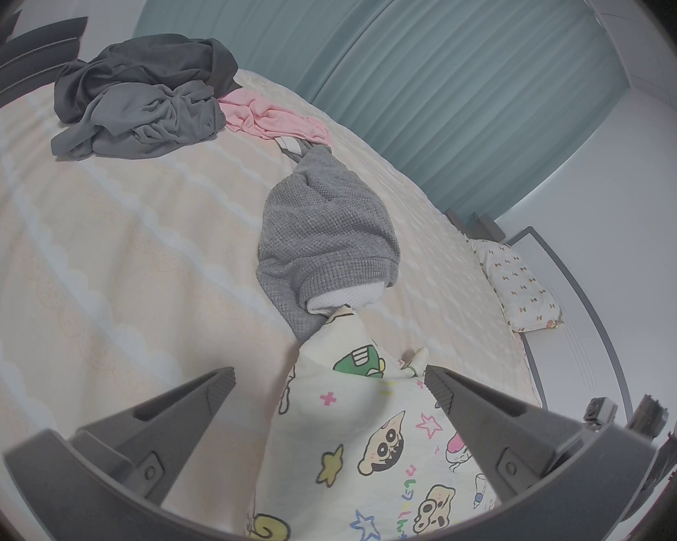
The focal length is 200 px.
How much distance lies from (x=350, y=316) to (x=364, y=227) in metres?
0.080

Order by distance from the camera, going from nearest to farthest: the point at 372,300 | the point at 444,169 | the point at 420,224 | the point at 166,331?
the point at 166,331 < the point at 372,300 < the point at 420,224 < the point at 444,169

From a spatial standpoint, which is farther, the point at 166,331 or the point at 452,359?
the point at 452,359

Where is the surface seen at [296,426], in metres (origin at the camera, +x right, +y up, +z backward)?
(-0.019, -0.075, -0.081)

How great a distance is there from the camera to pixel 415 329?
25.6cm

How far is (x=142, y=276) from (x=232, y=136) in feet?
0.914

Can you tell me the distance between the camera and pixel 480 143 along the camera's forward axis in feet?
3.652

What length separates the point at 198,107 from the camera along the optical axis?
0.189 metres

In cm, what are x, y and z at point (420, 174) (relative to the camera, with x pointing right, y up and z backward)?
(60.1, 69.9, -134.5)

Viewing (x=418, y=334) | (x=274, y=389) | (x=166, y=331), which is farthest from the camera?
(x=418, y=334)

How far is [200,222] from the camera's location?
0.501 feet

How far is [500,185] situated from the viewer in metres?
1.296

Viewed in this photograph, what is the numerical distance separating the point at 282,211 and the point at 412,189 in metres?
0.935

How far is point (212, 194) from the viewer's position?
0.178 meters

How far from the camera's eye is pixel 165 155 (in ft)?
0.539

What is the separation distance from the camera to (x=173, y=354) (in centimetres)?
9.2

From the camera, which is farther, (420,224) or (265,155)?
(420,224)

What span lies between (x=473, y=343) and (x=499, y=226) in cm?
157.2

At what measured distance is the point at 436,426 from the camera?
0.137 meters

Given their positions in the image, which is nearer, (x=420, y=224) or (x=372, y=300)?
(x=372, y=300)

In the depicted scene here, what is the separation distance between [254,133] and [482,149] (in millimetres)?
1566

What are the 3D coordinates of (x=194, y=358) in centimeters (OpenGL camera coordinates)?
(-8.6, -5.3, -9.9)

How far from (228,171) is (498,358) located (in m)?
0.708
